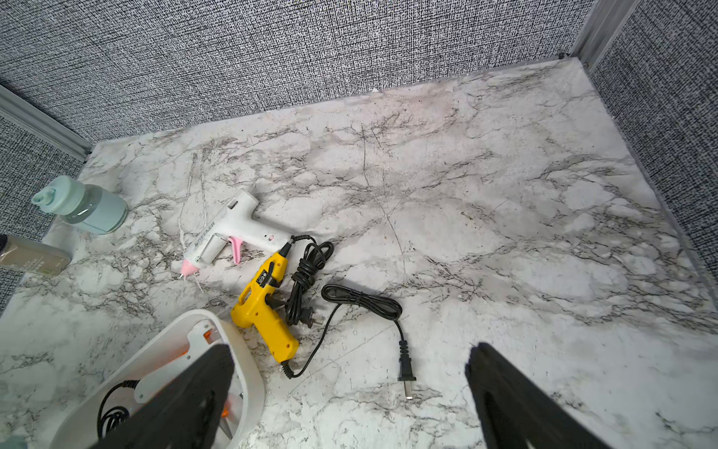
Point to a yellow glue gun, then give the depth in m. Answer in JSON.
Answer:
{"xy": [264, 311], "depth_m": 0.352}

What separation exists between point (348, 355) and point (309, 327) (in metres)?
0.06

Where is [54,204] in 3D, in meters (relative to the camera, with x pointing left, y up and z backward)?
(0.496, 0.021, -0.421)

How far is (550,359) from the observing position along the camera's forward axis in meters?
0.28

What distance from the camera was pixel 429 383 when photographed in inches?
11.73

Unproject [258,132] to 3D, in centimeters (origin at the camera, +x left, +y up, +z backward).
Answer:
(19.7, 17.3, -54.3)

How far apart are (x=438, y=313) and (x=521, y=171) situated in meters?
0.24

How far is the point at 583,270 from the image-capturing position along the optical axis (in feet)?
1.03

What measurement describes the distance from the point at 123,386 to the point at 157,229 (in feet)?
0.84

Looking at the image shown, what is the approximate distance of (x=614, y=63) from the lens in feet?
1.31

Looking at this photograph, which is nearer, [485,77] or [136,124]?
[485,77]

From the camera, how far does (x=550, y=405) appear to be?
6.5cm

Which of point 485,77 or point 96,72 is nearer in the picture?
point 485,77

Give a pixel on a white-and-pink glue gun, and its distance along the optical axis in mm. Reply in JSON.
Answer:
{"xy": [249, 229], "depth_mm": 412}

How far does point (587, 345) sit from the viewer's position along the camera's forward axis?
0.926 ft

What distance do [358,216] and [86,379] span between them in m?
0.48

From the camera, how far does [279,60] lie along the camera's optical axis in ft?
1.60

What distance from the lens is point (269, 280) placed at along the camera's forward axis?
14.47 inches

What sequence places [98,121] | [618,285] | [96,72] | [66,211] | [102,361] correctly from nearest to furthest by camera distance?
[618,285] → [102,361] → [66,211] → [96,72] → [98,121]
